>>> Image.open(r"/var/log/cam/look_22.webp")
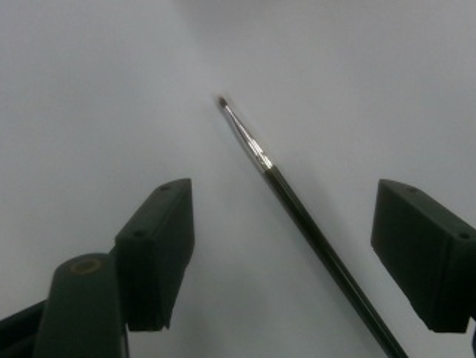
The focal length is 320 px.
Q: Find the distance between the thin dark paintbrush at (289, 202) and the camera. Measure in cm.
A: 13.3 centimeters
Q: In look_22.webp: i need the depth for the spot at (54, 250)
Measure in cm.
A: 13.4 centimeters
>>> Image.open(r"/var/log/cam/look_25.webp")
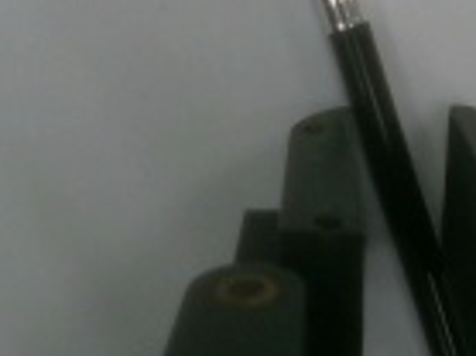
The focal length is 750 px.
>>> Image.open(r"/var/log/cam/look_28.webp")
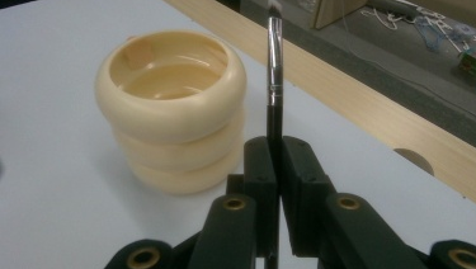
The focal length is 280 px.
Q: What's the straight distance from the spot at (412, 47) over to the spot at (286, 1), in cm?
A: 92.9 centimeters
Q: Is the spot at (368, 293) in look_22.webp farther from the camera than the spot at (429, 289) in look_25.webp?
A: yes
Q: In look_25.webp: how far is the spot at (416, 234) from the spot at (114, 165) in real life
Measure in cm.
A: 4.7 centimeters
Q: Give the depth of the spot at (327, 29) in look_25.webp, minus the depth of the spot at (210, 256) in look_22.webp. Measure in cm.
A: -2.8 centimeters
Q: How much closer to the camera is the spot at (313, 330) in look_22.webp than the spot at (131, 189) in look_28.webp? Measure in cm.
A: 10.2 centimeters
